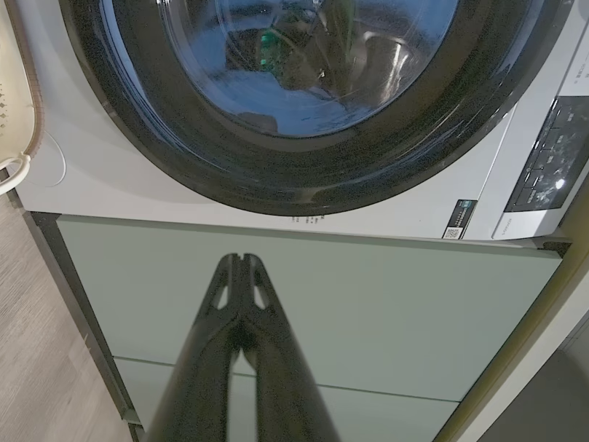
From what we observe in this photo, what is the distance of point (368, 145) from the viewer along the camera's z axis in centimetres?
42.5

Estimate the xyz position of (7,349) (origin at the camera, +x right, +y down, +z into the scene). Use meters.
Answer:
(-0.504, 0.229, 0.559)

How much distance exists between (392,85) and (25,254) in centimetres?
65.9

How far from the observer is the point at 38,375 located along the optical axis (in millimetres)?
649

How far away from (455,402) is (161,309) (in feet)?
2.041

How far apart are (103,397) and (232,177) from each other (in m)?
0.859

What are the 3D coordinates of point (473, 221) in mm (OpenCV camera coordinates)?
(233, 1, 504)

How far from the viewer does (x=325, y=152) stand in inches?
17.01

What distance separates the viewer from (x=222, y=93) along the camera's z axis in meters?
0.431

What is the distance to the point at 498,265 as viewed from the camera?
1.773 feet

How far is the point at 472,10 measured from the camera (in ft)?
1.173

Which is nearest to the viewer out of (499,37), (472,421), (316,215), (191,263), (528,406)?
(499,37)

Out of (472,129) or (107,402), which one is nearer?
(472,129)

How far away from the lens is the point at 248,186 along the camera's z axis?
44.6 cm

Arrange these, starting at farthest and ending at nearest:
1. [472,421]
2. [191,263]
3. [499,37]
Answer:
1. [472,421]
2. [191,263]
3. [499,37]

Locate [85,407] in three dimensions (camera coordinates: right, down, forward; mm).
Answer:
(-525, 475, 835)

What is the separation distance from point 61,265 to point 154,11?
0.523 m

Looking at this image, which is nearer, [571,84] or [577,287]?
[571,84]

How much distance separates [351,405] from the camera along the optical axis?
0.818 m

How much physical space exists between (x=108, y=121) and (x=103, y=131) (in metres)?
0.018

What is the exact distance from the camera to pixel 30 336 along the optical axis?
61.8 centimetres

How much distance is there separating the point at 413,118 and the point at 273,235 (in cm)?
24.7

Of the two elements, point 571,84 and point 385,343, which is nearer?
point 571,84
